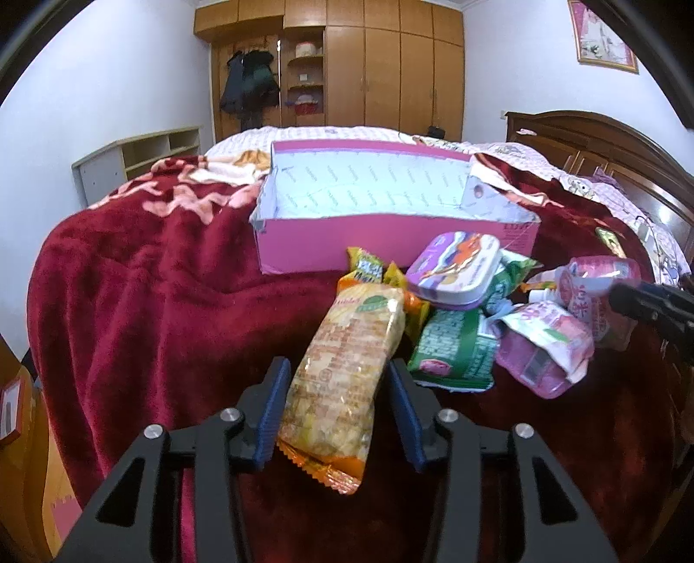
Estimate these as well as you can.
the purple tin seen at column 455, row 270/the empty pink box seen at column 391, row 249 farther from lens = the empty pink box
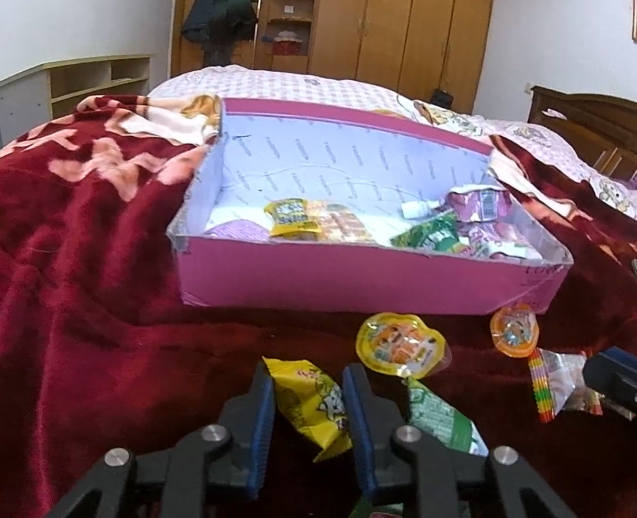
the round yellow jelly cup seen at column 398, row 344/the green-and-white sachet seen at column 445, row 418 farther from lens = the round yellow jelly cup
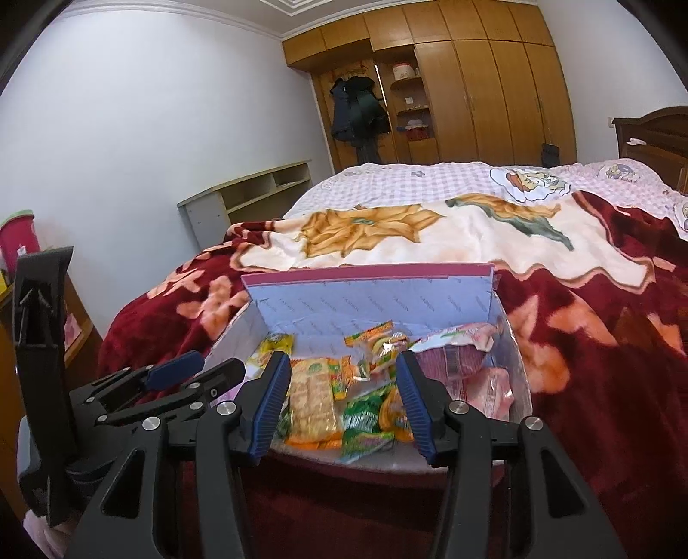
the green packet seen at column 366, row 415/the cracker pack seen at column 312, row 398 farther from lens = the cracker pack
